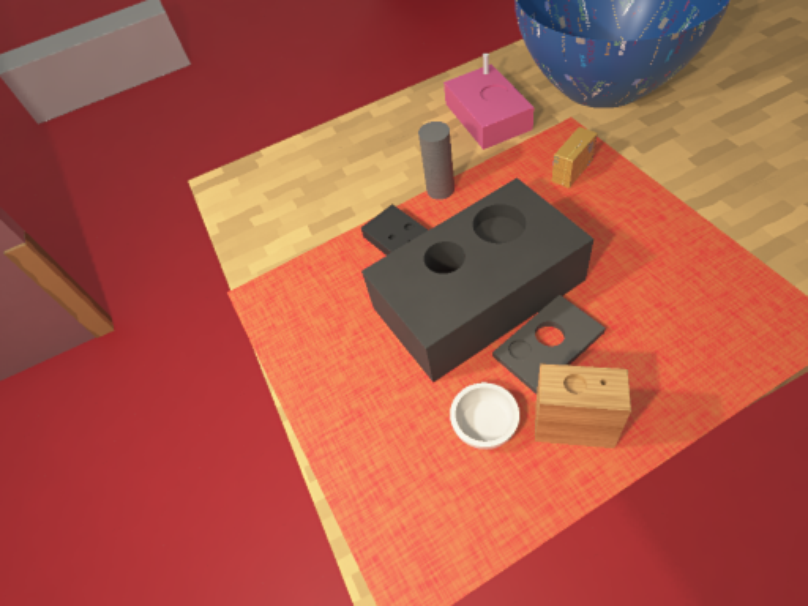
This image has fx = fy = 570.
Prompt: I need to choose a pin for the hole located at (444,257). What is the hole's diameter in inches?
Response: 1.6

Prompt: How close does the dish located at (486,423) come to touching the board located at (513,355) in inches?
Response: 1.0

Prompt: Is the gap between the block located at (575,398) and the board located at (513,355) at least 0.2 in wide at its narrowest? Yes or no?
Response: yes

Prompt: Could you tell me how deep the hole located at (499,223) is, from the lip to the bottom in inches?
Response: 0.7

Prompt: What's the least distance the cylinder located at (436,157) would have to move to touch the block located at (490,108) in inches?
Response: 2.7

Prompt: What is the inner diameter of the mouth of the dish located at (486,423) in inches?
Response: 2.0

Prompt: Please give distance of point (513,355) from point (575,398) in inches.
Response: 4.5

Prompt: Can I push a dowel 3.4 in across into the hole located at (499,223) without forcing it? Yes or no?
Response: no

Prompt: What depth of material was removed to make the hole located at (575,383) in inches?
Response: 0.3

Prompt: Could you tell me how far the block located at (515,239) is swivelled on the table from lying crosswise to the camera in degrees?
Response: 33

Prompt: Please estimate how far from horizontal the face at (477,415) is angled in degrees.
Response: 0

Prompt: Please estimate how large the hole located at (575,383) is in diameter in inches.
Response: 0.7

